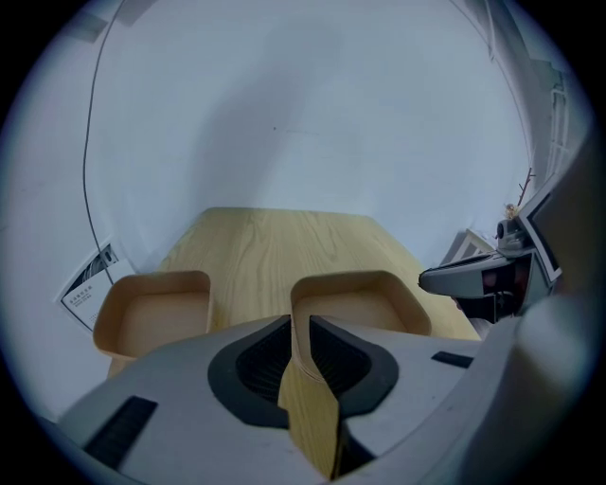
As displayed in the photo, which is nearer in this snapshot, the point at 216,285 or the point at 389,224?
the point at 216,285

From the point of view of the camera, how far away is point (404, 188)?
1.615 feet

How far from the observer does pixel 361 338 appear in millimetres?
66

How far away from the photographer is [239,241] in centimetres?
30.1

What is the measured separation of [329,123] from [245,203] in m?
0.351

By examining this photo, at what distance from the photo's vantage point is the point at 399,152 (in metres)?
0.406

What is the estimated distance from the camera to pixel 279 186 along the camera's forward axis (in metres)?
0.423

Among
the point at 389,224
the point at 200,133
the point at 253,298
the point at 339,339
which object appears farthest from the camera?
the point at 389,224

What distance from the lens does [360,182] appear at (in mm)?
455

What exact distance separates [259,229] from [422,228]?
31.90 inches

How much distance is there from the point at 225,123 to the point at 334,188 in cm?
38.4

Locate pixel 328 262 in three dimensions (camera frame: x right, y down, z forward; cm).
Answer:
(5.1, 4.0, 28.2)

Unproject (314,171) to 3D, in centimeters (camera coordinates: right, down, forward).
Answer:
(3.8, -22.1, 41.6)

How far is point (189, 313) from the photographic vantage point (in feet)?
0.537

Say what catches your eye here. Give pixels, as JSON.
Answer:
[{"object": "container", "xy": [358, 306]}]

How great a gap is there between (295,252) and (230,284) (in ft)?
0.464

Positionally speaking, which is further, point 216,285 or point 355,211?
point 355,211

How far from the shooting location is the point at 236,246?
0.284 meters
